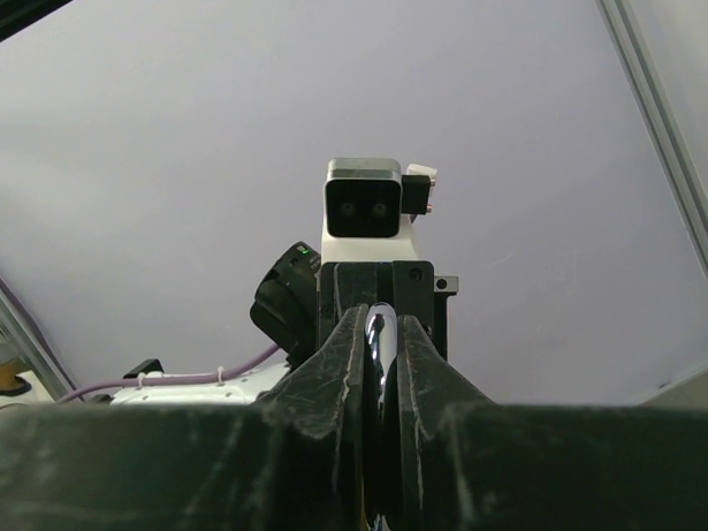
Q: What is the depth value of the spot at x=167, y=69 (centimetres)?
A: 75.2 cm
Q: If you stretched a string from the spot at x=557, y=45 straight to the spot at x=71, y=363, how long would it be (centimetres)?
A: 91.7 cm
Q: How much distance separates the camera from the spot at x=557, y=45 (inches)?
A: 28.4 in
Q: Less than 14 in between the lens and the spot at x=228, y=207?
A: no
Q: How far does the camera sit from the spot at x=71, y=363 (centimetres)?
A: 84.6 cm
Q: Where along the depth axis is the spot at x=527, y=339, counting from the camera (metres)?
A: 0.812 m
